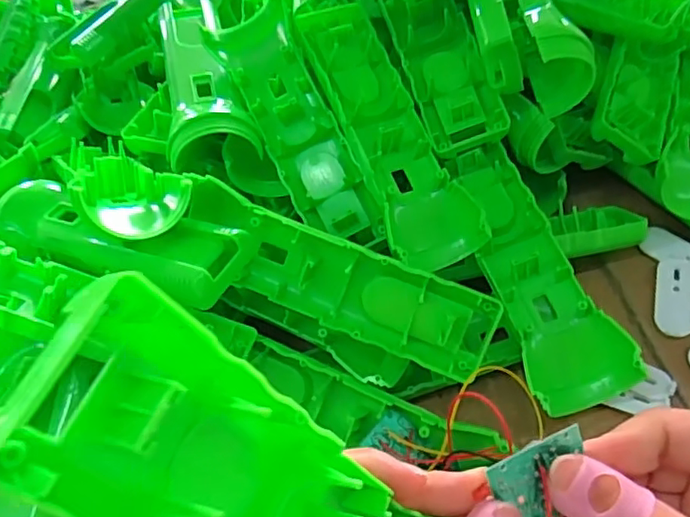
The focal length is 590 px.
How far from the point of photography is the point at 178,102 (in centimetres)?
34.5

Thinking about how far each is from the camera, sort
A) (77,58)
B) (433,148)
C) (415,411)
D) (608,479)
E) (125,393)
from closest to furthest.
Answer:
(125,393)
(608,479)
(415,411)
(433,148)
(77,58)

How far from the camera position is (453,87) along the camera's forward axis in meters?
0.331

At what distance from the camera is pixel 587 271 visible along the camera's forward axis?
0.358m

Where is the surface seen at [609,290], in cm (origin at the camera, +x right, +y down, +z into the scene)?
(15.4, 1.9, 34.7)

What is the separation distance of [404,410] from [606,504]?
11.3 centimetres

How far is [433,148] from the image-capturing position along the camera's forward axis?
319mm

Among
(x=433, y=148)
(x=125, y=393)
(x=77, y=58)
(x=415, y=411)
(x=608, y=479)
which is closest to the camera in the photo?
(x=125, y=393)

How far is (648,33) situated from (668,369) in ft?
0.590

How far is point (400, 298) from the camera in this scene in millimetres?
288

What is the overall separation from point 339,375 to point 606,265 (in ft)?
0.598

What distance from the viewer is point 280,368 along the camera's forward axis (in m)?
0.297

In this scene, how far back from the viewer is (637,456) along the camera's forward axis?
0.191m

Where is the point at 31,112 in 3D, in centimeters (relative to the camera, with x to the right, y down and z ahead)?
(-23.8, -11.1, 44.9)

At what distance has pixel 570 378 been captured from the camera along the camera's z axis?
0.290 meters

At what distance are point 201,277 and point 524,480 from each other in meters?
0.151

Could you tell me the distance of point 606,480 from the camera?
180 millimetres

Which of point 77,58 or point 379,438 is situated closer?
point 379,438

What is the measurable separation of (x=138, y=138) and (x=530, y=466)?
0.912 ft

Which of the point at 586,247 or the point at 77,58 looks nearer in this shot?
the point at 586,247

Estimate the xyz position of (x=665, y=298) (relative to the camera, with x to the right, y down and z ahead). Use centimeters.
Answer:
(17.7, 2.2, 32.8)

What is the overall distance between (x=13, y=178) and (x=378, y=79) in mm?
232

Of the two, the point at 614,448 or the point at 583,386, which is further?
the point at 583,386
